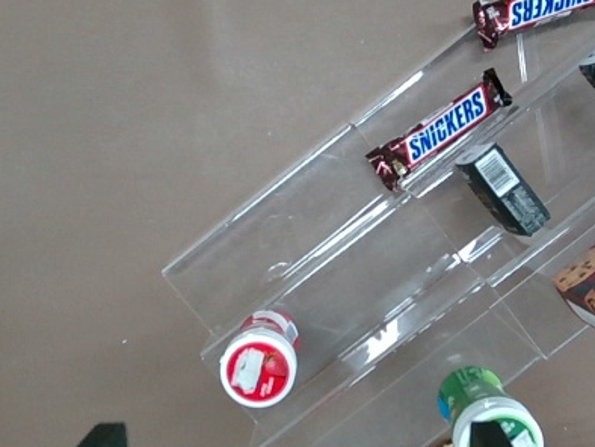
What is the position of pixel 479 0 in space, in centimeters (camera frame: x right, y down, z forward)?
(17.4, -21.3, 56.2)

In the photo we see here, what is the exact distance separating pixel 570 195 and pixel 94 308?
0.479 metres

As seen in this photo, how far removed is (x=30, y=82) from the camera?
593 mm

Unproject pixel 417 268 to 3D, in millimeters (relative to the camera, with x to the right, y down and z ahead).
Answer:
(119, 44, 588)

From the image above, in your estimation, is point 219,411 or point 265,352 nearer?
point 265,352

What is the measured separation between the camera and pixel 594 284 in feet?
1.254

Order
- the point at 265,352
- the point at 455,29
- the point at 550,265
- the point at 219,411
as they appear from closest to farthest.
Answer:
the point at 265,352
the point at 550,265
the point at 455,29
the point at 219,411

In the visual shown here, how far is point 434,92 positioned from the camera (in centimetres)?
56.9

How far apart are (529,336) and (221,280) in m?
0.295

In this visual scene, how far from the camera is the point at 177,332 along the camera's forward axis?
0.609 metres

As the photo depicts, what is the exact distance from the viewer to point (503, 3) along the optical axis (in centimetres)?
51.9

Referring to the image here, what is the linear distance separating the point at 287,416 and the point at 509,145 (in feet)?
1.085

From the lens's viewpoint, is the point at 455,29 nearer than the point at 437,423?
No

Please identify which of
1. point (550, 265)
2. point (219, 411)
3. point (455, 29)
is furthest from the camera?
point (219, 411)

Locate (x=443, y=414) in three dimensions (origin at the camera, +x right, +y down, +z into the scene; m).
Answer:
(0.113, 0.148, 0.458)

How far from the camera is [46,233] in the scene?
607 mm

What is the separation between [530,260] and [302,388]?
0.253 meters

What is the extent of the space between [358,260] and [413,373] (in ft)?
0.441

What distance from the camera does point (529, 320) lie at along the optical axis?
0.456 m

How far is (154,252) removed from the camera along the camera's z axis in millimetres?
602

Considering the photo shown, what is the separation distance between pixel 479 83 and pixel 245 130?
225mm

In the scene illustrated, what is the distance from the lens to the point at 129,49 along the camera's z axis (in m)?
0.585

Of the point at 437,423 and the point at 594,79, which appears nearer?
the point at 594,79
